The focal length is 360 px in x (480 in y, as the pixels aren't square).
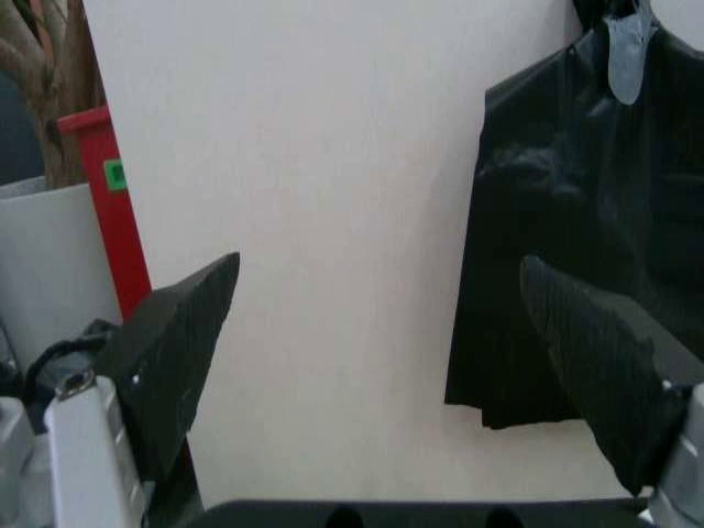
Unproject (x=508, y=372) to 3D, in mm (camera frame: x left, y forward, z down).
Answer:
(-199, 451, 99)

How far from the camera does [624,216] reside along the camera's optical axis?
398 millimetres

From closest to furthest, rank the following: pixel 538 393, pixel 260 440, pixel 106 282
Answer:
pixel 538 393
pixel 260 440
pixel 106 282

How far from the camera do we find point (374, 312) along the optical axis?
507 millimetres

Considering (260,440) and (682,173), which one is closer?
(682,173)

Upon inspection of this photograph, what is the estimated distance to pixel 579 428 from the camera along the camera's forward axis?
21.26 inches

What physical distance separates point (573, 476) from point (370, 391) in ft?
1.132

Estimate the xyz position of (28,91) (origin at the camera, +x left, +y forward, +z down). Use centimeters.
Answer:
(68.8, 74.8, -28.1)

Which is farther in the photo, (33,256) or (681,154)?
(33,256)

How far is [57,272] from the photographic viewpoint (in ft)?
2.255

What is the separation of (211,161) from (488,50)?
0.357m

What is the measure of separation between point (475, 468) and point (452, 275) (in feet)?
0.826

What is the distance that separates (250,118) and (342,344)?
0.263m

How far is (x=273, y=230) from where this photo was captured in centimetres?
48.2

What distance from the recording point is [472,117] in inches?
17.18

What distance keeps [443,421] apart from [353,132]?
35.0cm

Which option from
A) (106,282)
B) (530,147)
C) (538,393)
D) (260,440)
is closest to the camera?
(530,147)

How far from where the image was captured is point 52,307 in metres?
0.702

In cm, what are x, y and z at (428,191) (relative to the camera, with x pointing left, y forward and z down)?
(-9.9, 46.1, -7.3)

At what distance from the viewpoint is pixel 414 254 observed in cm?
48.3

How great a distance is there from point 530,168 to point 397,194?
0.156m

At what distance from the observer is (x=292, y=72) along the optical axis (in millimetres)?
431
